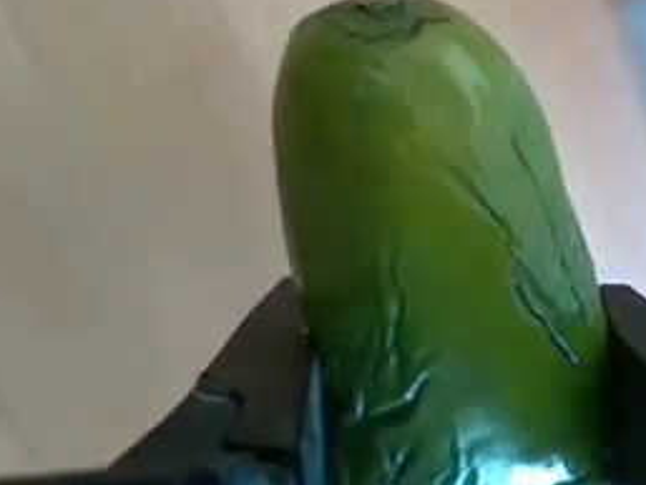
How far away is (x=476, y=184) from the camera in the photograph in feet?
0.272

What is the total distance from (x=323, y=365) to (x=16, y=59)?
146 millimetres

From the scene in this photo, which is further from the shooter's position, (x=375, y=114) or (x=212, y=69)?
(x=212, y=69)

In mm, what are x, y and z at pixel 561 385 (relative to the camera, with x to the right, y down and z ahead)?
(25, 15, 85)

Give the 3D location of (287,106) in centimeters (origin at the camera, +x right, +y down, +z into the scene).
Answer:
(-0.4, -1.5, 9.1)

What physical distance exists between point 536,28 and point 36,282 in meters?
0.151

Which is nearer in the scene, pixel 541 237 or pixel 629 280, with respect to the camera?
pixel 541 237

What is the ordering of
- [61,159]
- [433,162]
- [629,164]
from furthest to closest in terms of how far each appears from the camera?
[629,164]
[61,159]
[433,162]

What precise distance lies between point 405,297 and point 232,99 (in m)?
0.138

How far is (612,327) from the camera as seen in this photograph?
0.289ft

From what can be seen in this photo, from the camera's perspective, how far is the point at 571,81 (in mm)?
232

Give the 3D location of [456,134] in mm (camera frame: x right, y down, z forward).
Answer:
(14, -11, 83)

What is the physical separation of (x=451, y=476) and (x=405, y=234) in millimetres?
25

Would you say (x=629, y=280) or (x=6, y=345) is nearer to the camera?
(x=6, y=345)

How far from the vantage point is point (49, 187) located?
205mm

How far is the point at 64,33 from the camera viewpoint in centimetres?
19.9

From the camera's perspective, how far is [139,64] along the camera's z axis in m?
0.204

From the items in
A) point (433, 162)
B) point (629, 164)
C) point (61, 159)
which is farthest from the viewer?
point (629, 164)

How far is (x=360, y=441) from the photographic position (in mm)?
82

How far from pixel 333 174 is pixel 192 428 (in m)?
0.029

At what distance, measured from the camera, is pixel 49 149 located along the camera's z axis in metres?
0.203

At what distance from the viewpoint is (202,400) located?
7.5 centimetres

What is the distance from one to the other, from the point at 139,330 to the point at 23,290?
0.030 m
